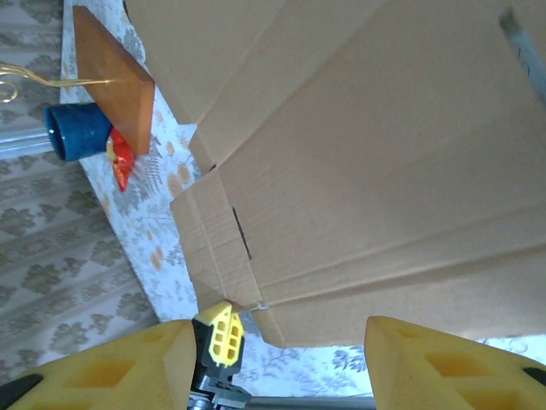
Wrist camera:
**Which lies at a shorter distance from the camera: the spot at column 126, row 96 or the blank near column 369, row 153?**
The blank near column 369, row 153.

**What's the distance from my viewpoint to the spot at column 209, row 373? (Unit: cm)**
32.4 cm.

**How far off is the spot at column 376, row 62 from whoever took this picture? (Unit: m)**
0.220 m.

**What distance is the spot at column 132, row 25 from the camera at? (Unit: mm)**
427 mm.

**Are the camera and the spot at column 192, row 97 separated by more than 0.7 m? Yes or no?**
No.

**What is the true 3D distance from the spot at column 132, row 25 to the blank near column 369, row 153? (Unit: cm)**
36.8 cm.

